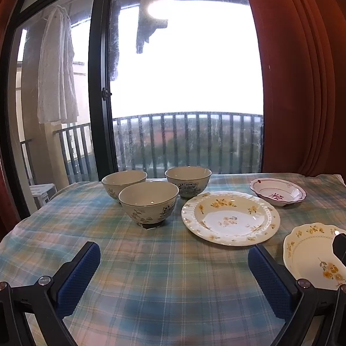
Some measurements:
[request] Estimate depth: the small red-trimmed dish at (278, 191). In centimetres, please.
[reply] 47 centimetres.
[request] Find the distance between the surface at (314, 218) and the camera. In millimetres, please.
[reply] 327 millimetres.
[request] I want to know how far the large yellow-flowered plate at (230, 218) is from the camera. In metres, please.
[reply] 0.36 metres.
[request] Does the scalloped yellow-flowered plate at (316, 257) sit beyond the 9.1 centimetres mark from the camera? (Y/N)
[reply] Y.
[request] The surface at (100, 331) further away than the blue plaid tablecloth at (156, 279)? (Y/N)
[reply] N.
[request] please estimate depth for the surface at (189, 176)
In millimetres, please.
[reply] 521 millimetres.
